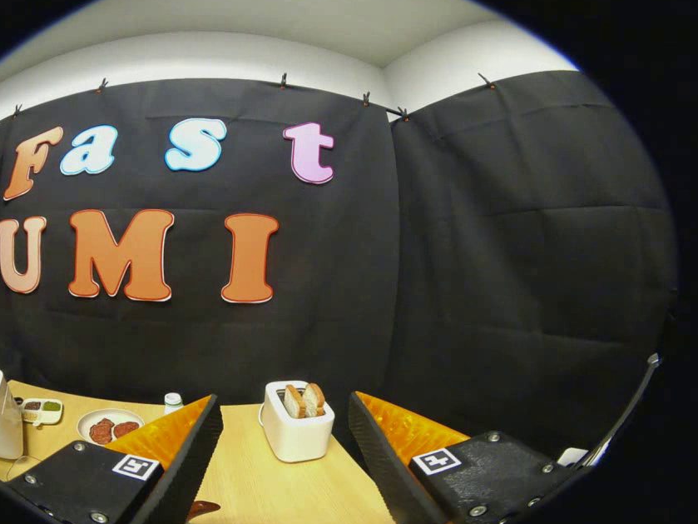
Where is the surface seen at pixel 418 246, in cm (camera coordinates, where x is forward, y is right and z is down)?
(91.7, 24.8, -6.4)

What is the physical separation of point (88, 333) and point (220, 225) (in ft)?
1.968

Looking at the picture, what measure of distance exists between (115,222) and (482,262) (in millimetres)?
1076

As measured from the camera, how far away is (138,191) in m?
0.585

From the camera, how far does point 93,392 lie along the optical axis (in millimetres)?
482

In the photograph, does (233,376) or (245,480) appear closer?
(245,480)

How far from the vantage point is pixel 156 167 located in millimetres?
611

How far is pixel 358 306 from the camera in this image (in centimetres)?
90.2

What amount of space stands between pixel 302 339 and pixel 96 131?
109.5 centimetres

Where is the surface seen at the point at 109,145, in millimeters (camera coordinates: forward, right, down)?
(516, -720, -465)

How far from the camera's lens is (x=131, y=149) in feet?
1.854

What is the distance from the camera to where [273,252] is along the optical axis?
2.545 ft

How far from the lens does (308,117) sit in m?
0.861

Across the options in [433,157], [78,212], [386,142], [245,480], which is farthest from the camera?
[386,142]

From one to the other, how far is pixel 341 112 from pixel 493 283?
0.880 meters

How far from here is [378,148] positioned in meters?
0.996

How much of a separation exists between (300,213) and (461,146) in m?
0.618

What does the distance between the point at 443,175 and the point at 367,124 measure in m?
0.412

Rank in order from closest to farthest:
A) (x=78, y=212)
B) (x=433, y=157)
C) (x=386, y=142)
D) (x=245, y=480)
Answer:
(x=245, y=480) < (x=78, y=212) < (x=433, y=157) < (x=386, y=142)

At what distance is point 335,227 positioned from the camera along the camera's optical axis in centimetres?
87.5

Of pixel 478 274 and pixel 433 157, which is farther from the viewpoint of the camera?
pixel 433 157

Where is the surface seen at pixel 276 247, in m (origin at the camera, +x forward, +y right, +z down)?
(0.781, -0.216, -0.050)

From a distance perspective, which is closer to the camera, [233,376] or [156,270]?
[156,270]
